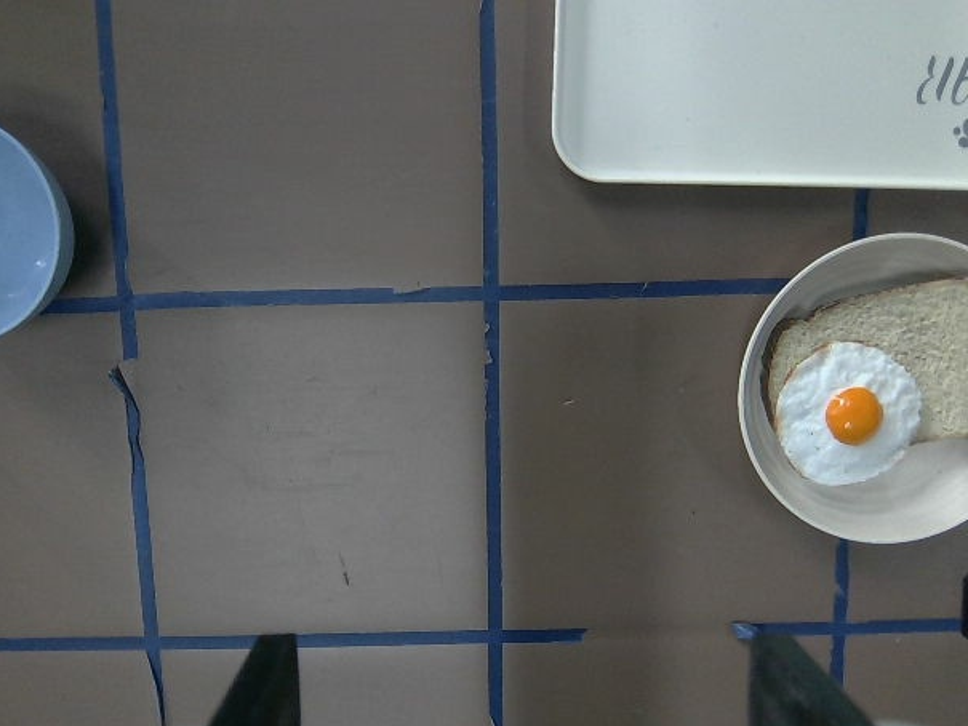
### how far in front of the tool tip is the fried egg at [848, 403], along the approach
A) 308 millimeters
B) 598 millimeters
A

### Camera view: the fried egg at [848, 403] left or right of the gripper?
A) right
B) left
A

